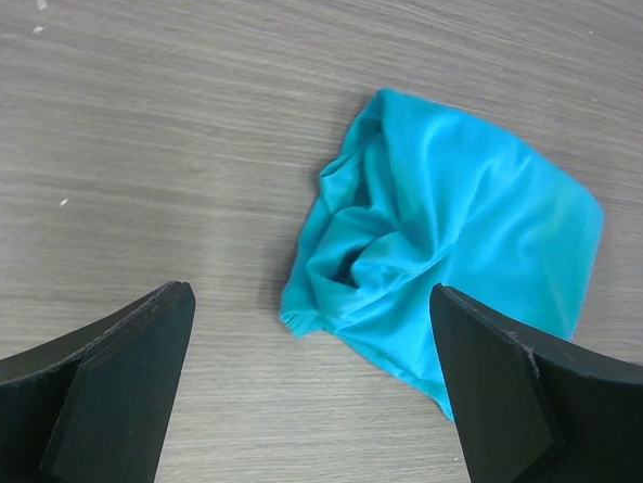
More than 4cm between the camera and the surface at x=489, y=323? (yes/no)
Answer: yes
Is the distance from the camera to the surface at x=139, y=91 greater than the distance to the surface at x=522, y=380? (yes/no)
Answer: yes
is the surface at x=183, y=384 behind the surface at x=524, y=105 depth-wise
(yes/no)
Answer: no
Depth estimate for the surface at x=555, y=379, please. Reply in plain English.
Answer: I'd estimate 7.3cm.
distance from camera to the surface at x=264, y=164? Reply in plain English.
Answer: Looks like 28.4cm.
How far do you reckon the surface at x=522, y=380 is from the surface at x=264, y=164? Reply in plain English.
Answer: The distance is about 22.9cm.
